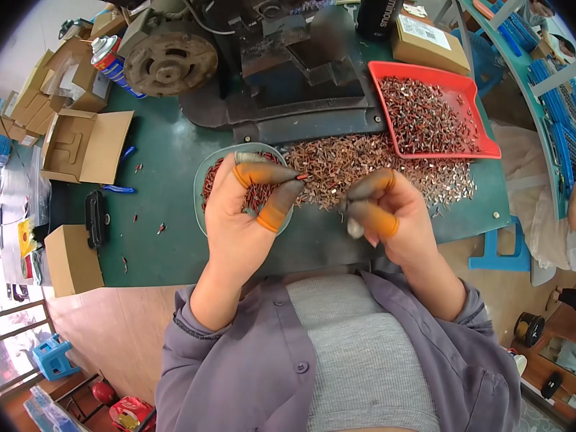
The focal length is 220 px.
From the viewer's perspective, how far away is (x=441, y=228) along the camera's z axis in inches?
11.40

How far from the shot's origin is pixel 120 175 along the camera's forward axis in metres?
0.328

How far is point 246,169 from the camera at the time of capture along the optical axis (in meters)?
0.175

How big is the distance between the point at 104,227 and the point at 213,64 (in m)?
0.355

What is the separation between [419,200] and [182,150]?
340mm

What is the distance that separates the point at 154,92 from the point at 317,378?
398mm

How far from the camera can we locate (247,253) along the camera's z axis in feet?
0.618

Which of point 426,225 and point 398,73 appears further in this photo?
point 398,73

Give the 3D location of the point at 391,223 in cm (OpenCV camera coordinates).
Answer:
(9.0, 0.5, 17.9)

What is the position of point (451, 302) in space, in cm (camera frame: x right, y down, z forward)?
(21.5, 11.0, 21.7)

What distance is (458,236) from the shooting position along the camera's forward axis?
0.936 ft

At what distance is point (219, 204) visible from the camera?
0.177m

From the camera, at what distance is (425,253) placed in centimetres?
19.3

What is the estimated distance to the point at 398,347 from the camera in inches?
5.97

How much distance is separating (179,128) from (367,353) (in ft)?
1.337

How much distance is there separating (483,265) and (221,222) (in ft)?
4.670

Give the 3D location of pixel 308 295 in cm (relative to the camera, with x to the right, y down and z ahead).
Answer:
(2.6, 10.4, 27.7)

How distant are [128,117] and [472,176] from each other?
0.639 meters

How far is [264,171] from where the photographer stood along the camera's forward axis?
0.176 meters
